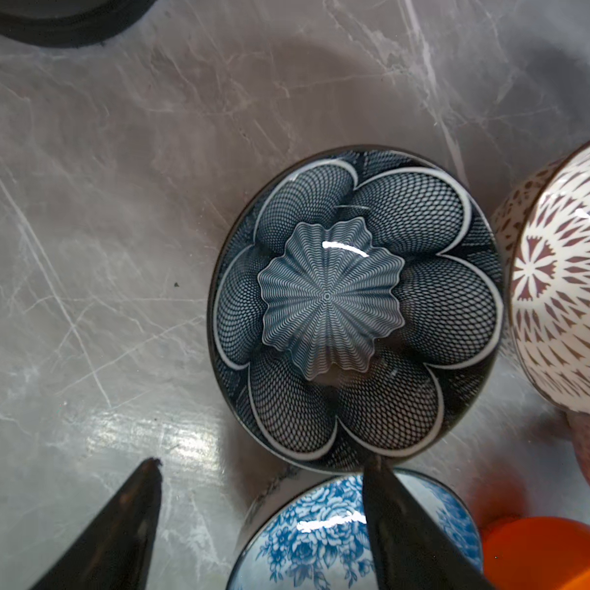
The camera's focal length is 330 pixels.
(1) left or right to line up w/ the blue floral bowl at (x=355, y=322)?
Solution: Right.
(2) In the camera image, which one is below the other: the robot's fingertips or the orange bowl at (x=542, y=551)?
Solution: The orange bowl at (x=542, y=551).
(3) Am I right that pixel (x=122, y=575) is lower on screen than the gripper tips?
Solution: Yes.
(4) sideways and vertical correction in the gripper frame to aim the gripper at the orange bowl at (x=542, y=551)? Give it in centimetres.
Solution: 14.5 centimetres to the right, 10.4 centimetres down.
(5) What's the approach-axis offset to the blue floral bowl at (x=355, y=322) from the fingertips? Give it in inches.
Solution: 3.0 inches.
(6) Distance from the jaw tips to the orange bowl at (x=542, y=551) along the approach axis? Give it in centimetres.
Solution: 3.4 centimetres.
